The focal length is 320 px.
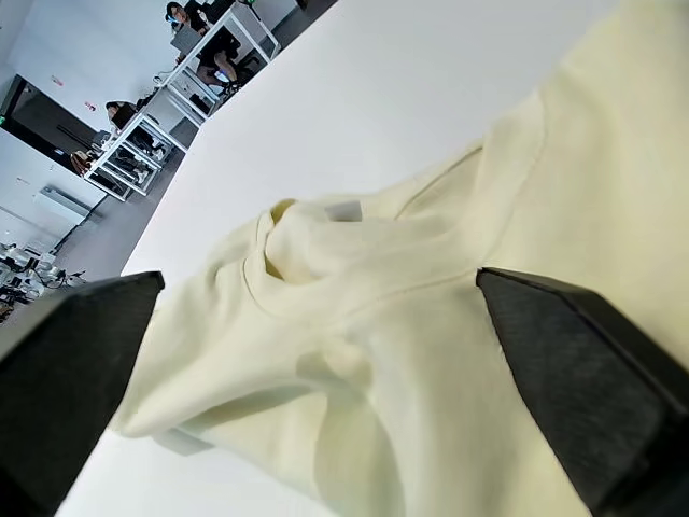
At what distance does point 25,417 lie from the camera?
0.052m

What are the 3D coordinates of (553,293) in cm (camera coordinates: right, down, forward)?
(4.2, 0.4, 6.6)

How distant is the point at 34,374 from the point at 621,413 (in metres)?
0.096

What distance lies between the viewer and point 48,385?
0.189 ft

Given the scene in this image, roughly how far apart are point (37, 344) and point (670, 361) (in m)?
0.104

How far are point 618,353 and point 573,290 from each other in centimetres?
1.7

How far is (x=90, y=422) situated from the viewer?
68 millimetres

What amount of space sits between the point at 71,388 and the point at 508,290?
0.324 feet

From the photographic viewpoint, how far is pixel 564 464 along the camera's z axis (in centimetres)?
6.5

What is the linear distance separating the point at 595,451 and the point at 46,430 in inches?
3.75

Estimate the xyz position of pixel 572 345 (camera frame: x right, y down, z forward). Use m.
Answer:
(0.043, 0.014, 0.061)

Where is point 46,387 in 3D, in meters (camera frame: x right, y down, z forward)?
(-0.052, 0.020, 0.057)

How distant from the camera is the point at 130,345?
83 mm

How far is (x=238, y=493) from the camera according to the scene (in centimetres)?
14.7

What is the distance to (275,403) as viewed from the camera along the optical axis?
0.147 metres

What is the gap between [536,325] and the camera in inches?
2.83

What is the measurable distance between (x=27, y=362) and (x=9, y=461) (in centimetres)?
1.5

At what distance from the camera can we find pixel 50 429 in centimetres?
5.7
